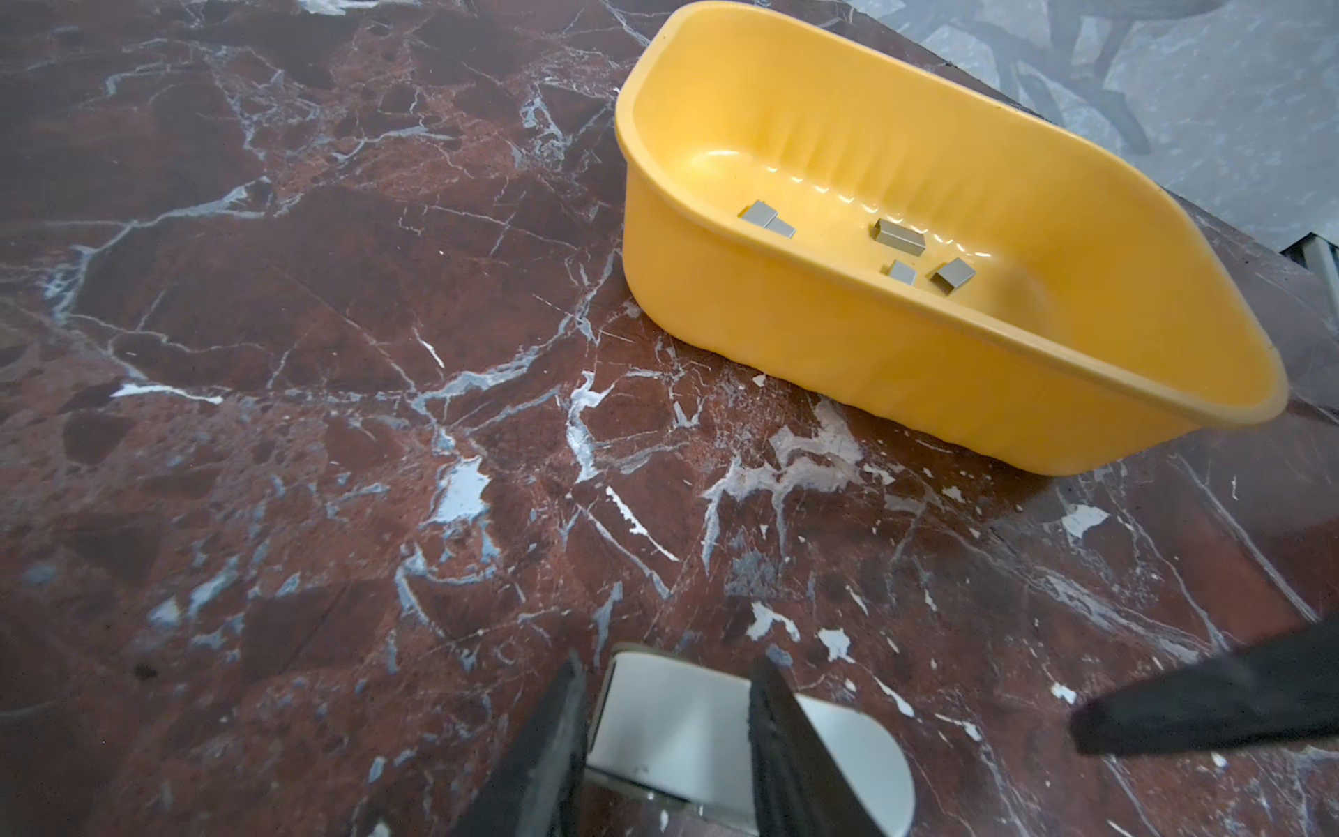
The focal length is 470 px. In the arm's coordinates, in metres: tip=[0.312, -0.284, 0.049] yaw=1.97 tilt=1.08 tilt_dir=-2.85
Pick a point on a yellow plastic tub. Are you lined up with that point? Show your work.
Yellow plastic tub: at (797, 319)
Going straight down, the gripper lands at: (662, 688)
Offset right in the image ~ 0.047 m
Offset up in the image ~ 0.103 m
Image right, in the arm's axes = (cos(yaw), sin(yaw)) = (cos(1.97), sin(1.97)) = (-0.389, 0.921)
Image up, in the arm's axes = (-sin(yaw), cos(yaw)) = (-0.921, -0.389)
Move = offset right * image right + offset up * image up = 0.047 * (-0.389, 0.921) + 0.103 * (-0.921, -0.389) = (-0.113, 0.003) m
Target = tip + move = (0.312, -0.284) + (-0.113, 0.003) = (0.199, -0.281) m
Length of the move = sqrt((-0.113)**2 + 0.003**2) = 0.113 m
Lined up (within 0.02 m)? 0.113 >= 0.02, so no
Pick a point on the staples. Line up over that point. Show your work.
Staples: at (898, 238)
Going straight down, the gripper lands at: (662, 688)
Offset right in the image ~ 0.138 m
Offset up in the image ~ 0.207 m
Image right, in the arm's axes = (cos(yaw), sin(yaw)) = (cos(1.97), sin(1.97)) = (-0.389, 0.921)
Image up, in the arm's axes = (-sin(yaw), cos(yaw)) = (-0.921, -0.389)
Move = offset right * image right + offset up * image up = 0.138 * (-0.389, 0.921) + 0.207 * (-0.921, -0.389) = (-0.244, 0.047) m
Target = tip + move = (0.312, -0.284) + (-0.244, 0.047) = (0.068, -0.237) m
Length of the move = sqrt((-0.244)**2 + 0.047**2) = 0.248 m
Lined up before moving (within 0.02 m)? 0.248 >= 0.02, so no
